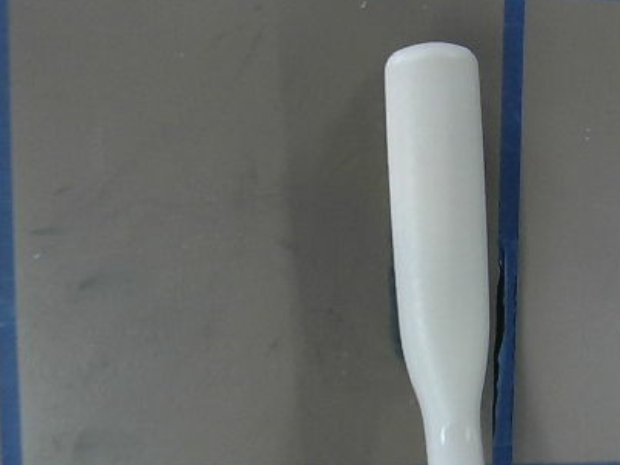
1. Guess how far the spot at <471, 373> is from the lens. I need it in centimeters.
In this image, the depth of the spot at <471, 373> is roughly 29.0 cm.
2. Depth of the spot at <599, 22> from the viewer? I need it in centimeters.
In this image, the depth of the spot at <599, 22> is roughly 33.7 cm.
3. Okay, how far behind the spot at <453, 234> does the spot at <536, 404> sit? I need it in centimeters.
The depth offset of the spot at <536, 404> relative to the spot at <453, 234> is 6.0 cm.
